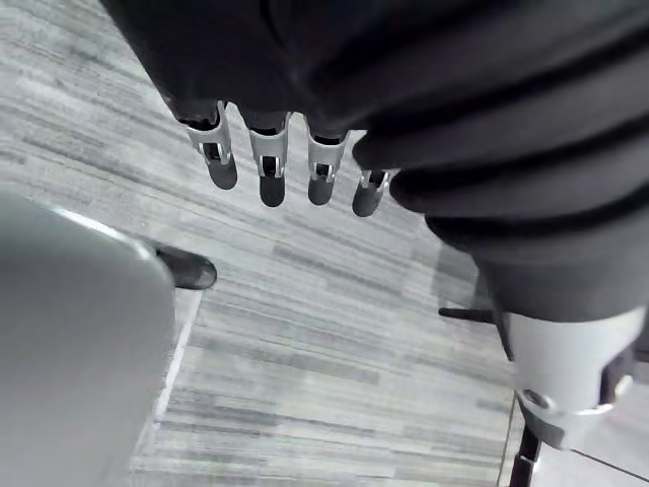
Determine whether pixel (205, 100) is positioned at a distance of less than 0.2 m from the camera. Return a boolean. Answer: True
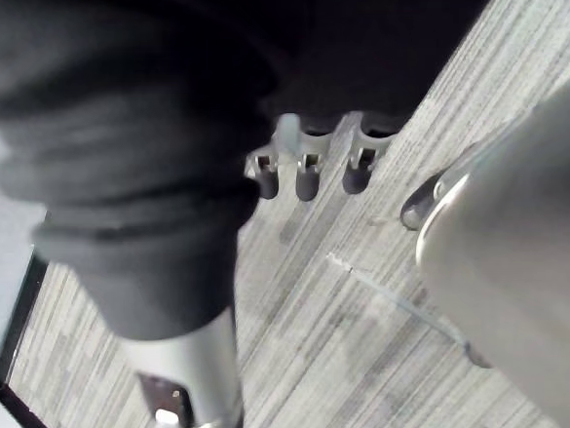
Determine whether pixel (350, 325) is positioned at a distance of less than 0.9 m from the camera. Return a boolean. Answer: True
